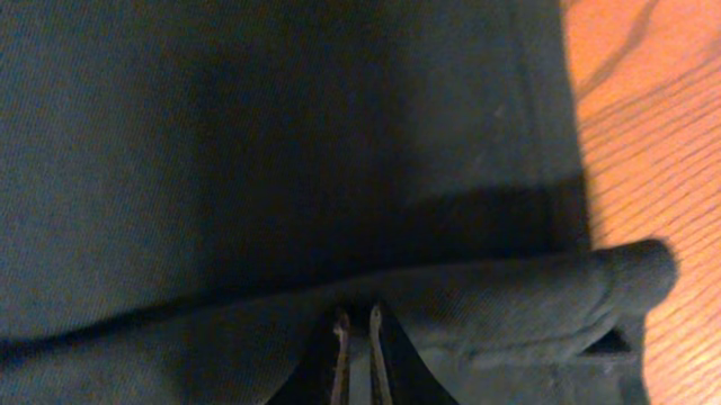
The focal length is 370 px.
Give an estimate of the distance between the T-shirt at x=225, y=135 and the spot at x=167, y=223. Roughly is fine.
30 millimeters
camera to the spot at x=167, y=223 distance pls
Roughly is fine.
104 millimeters
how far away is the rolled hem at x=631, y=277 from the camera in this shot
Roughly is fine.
108 millimeters
